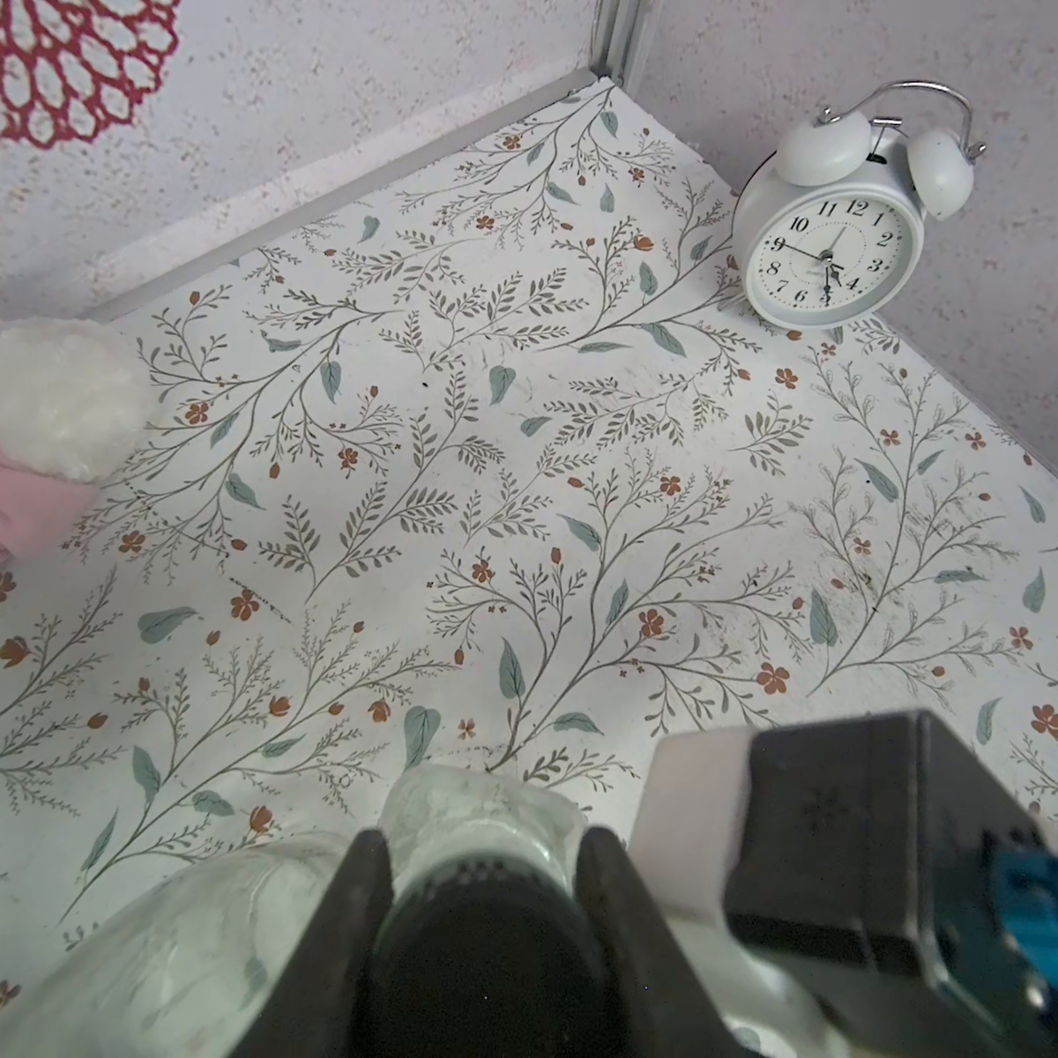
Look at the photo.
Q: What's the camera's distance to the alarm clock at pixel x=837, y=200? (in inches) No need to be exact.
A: approx. 14 in
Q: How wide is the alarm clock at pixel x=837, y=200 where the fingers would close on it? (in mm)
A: approx. 110 mm
